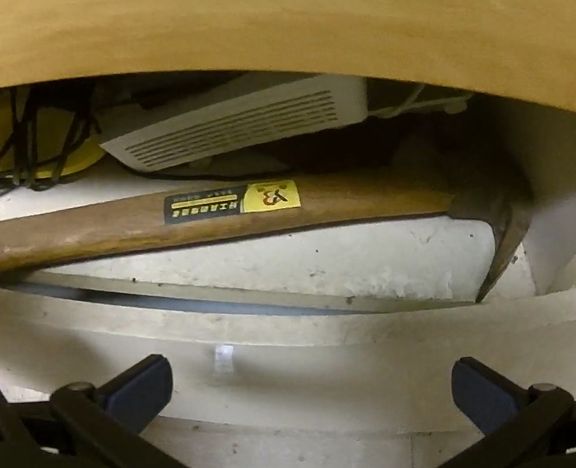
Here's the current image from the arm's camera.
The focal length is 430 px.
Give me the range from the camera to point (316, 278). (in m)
Somewhere near 0.201 metres.

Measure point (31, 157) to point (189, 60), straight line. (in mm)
174 millimetres or so.

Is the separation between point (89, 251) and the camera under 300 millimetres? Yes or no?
yes

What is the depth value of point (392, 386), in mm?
Estimated at 200 millimetres.

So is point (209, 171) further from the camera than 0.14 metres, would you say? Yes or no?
yes

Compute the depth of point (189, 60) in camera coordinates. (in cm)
Estimated at 10.0 centimetres.

